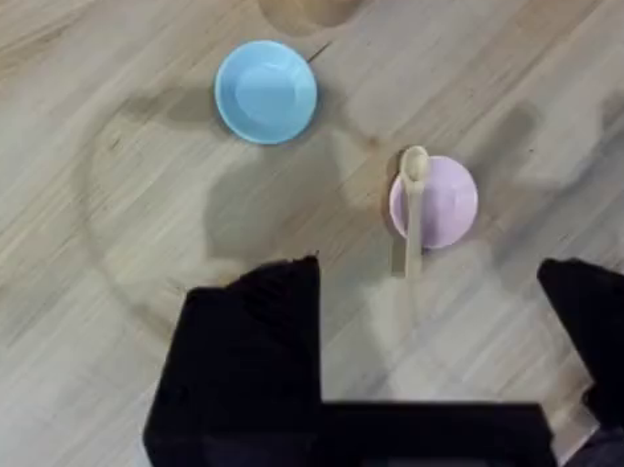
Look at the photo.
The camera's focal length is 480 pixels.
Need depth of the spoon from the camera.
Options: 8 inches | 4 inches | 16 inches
16 inches
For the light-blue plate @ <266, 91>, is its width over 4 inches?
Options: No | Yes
No
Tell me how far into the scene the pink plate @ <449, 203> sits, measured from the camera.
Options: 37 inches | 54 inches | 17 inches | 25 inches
17 inches
